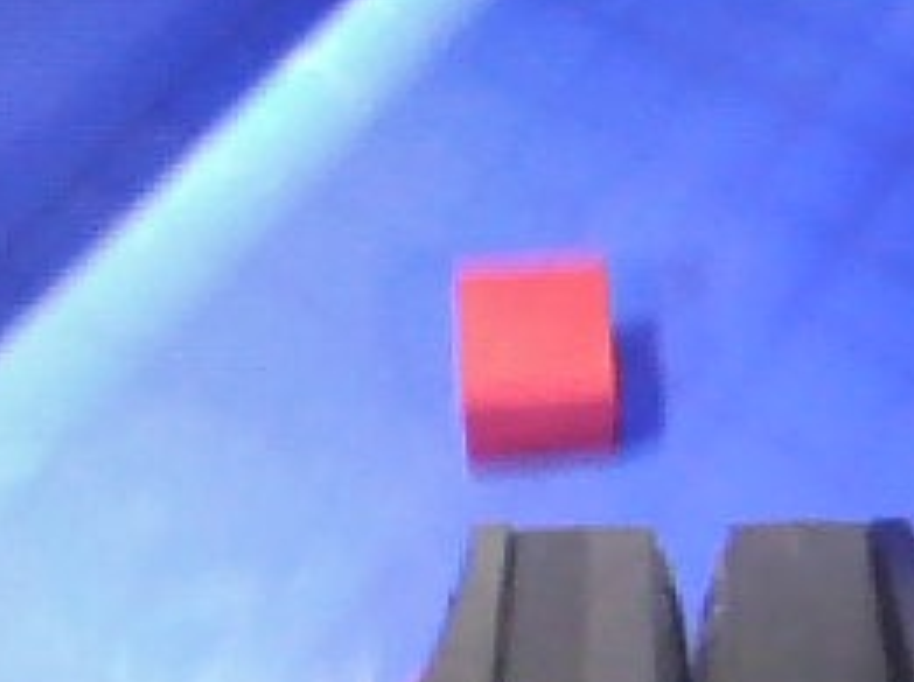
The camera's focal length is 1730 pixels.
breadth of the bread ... not in view
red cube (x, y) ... (534,358)
